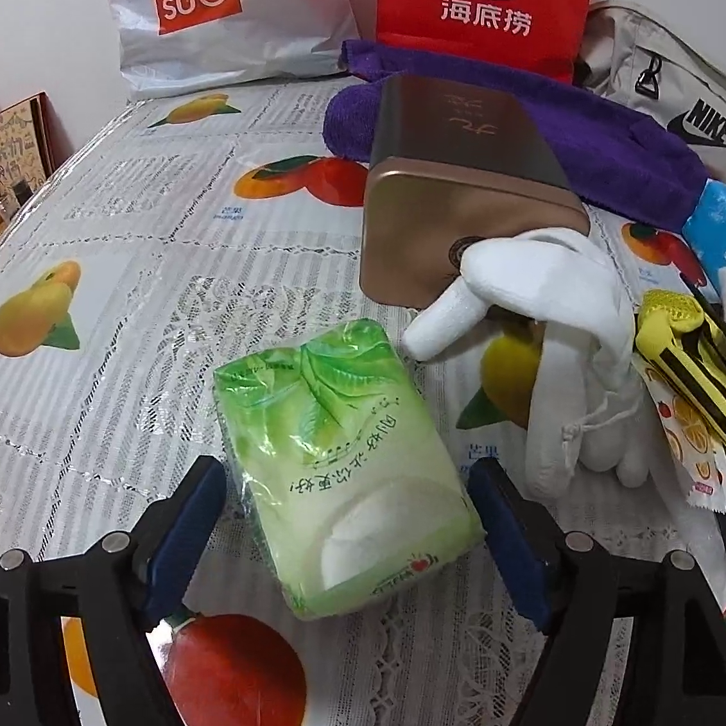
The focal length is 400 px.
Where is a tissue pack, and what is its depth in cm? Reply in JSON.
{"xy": [347, 479], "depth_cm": 8.7}
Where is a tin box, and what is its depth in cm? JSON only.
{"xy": [469, 196], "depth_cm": 11.5}
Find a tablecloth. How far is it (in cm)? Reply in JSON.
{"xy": [97, 299], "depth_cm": 16.0}
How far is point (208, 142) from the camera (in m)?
0.24
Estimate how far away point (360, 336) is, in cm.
10.6
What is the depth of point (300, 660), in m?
0.09
